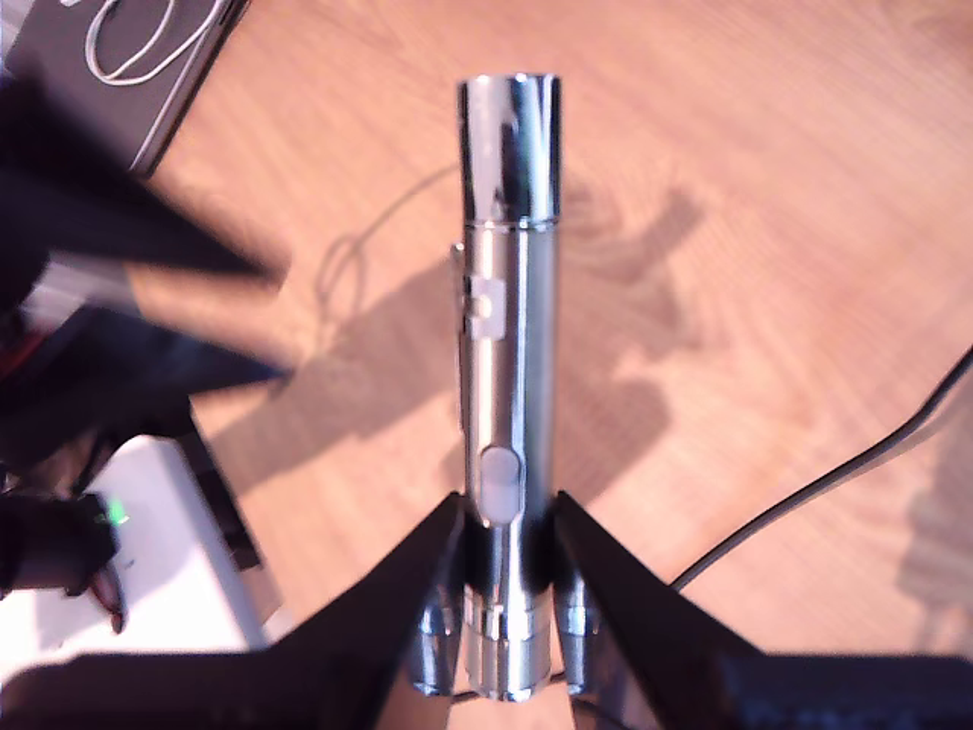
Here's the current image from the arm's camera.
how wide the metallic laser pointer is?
From the image, the width of the metallic laser pointer is estimated at 15 millimeters.
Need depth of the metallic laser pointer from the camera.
The metallic laser pointer lies at roughly 105 millimeters from the camera.
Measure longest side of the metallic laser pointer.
The object referred to as the metallic laser pointer is roughly 105 millimeters long.
